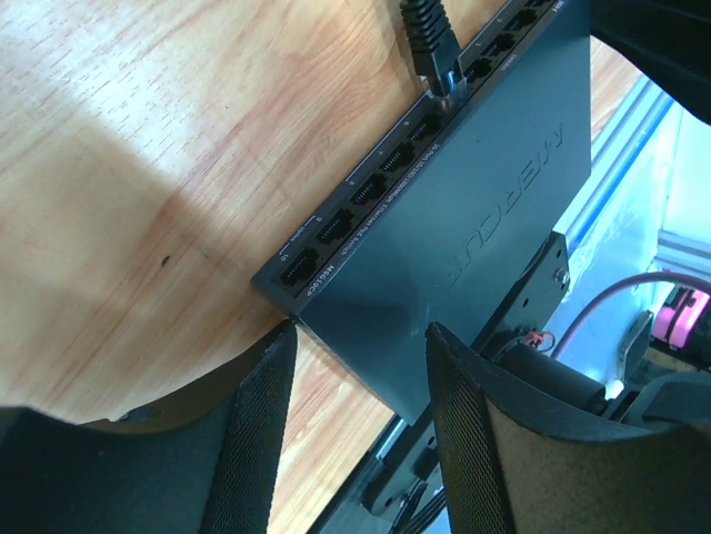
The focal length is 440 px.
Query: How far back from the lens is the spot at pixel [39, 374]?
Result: 10.1 cm.
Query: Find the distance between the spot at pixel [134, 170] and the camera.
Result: 9.8 cm.
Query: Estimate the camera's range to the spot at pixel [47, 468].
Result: 3.7 cm.
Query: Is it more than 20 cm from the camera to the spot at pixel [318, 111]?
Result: No.
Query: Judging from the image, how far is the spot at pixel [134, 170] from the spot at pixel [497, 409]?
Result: 9.2 cm.
